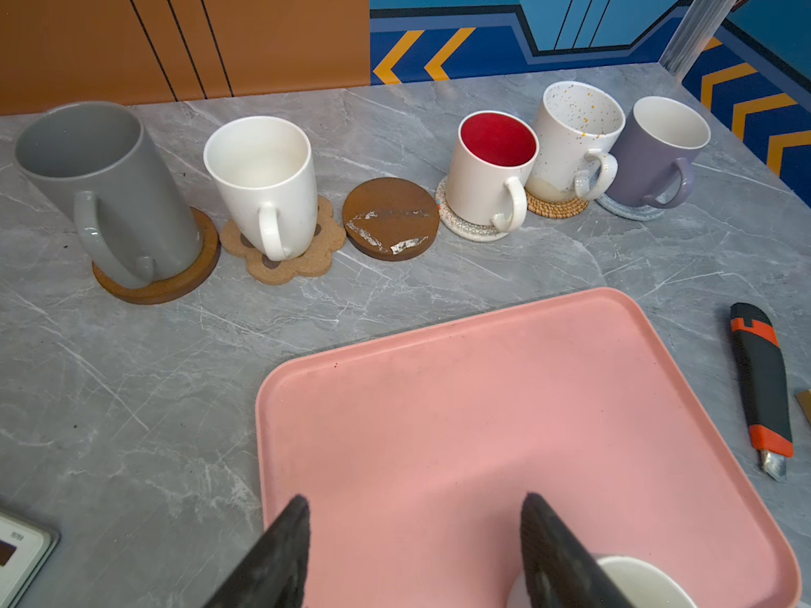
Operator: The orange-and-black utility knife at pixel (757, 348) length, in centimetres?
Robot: Around 16.1 centimetres long.
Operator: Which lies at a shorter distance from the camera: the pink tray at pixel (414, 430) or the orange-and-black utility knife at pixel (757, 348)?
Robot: Looks like the pink tray.
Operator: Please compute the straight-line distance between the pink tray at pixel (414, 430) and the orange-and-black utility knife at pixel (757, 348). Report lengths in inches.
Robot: 13.8 inches
